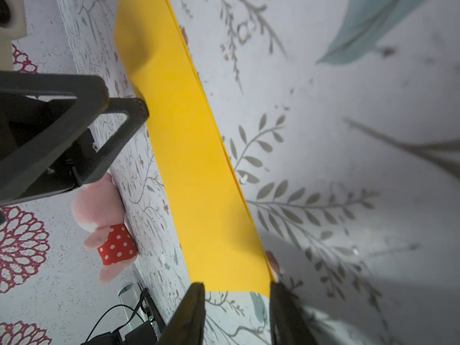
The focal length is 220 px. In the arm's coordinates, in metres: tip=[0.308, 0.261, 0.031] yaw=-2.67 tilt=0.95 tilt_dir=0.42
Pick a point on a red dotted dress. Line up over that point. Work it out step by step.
Red dotted dress: pixel (118, 244)
Going straight down, the gripper lands at: (262, 277)
Gap right in the picture ≈ -0.364 m
Gap up in the picture ≈ -0.225 m, after correcting for the viewing angle (in raw pixels, the point is above the landing spot)
Picture right, in the arm's axes = (cos(yaw), sin(yaw)) = (cos(-2.67), sin(-2.67)) = (-0.891, -0.454)
Picture up, in the arm's axes = (-sin(yaw), cos(yaw)) = (0.454, -0.891)
Move = gap right · picture right + gap up · picture up = -0.364 · (-0.891, -0.454) + (-0.225) · (0.454, -0.891) = (0.222, 0.366) m
Goal = tip + move = (0.308, 0.261) + (0.222, 0.366) = (0.530, 0.627) m
Distance to move = √(0.222² + 0.366²) = 0.428 m
Lined up to begin with (within 0.02 m)? 0.428 ≥ 0.02, so no
